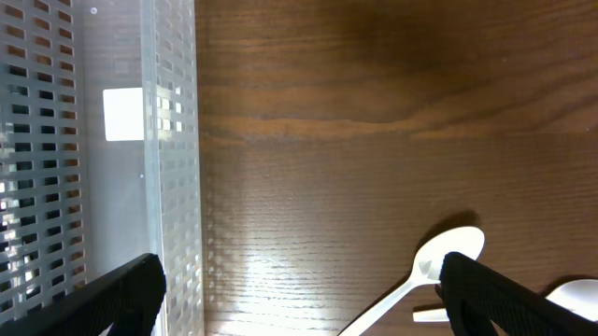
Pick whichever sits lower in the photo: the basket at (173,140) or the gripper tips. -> The gripper tips are lower in the photo.
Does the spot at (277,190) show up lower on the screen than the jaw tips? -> No.
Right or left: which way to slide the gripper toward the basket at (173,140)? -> Relative to the end effector, the basket at (173,140) falls on the left.
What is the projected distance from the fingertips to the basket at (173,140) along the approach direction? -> For the fingertips to be even with the basket at (173,140), the arm must advance 12.7 centimeters.
